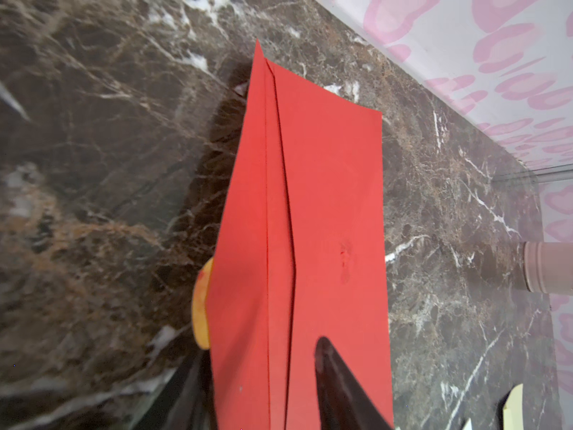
Question: From this vantage point, how far off is the envelope seen at 329,187? Give it in centimetres. A rough figure will do.
Answer: 15

Question: Depth to the gold seal seen at 200,305, please. Give it in centimetres. A rough figure will do.
Answer: 10

Question: What distance separates the spot at pixel 53,332 from the camera? Give it in centimetres. A rough figure will do.
Answer: 7

Question: Tell me how far it is between the spot at pixel 53,332 and the gold seal seen at 200,305. Give it in centimetres. A rough figure will do.
Answer: 5

Question: The spot at pixel 104,216 closer than the spot at pixel 381,335? (yes/no)
Answer: yes

Question: Is the spot at pixel 101,92 in front of the spot at pixel 211,127, as seen from the camera? (yes/no)
Answer: yes

Question: Camera distance of the spot at pixel 398,329? Give it in centimetres. A rough figure will do.
Answer: 20

